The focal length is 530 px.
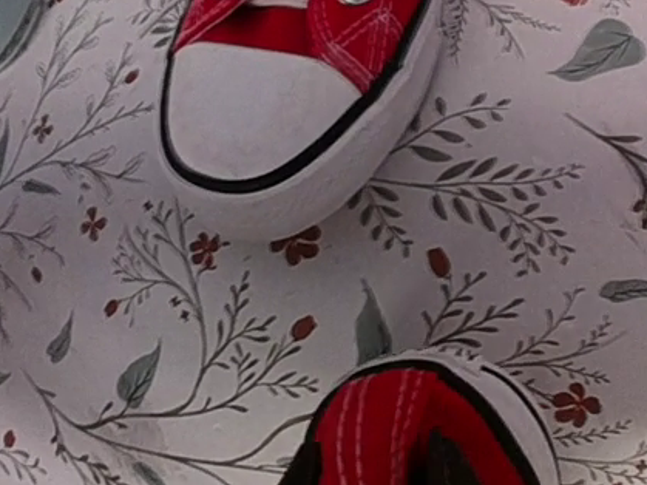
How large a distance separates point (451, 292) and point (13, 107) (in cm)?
23.2

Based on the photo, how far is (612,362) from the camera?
140 millimetres

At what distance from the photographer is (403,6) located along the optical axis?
0.441 ft

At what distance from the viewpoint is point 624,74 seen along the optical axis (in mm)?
145

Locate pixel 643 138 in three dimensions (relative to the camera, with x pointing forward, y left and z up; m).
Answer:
(0.142, -0.100, 0.031)

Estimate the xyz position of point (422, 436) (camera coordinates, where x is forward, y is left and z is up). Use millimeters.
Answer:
(84, -16, -33)

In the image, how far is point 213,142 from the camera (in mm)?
138

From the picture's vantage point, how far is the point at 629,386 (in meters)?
0.137

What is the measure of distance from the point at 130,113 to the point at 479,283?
0.504 ft

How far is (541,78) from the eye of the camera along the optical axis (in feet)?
0.506

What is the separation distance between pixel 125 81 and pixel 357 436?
18.6 cm

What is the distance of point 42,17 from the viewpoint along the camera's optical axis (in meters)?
0.238

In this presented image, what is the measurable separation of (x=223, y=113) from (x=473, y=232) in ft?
0.270

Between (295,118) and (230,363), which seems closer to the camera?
(295,118)

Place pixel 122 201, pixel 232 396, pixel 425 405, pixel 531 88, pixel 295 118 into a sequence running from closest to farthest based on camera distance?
1. pixel 425 405
2. pixel 295 118
3. pixel 531 88
4. pixel 232 396
5. pixel 122 201

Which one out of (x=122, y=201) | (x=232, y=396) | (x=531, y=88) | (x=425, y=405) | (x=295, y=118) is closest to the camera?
(x=425, y=405)

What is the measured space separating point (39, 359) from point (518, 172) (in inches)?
8.32

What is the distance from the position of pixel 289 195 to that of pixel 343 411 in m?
0.063

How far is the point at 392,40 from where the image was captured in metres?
0.135

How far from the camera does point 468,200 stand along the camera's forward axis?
0.159 meters

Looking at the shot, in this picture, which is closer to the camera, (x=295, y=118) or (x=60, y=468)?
(x=295, y=118)

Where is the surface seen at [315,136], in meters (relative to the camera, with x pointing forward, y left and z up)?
(0.133, 0.002, 0.027)
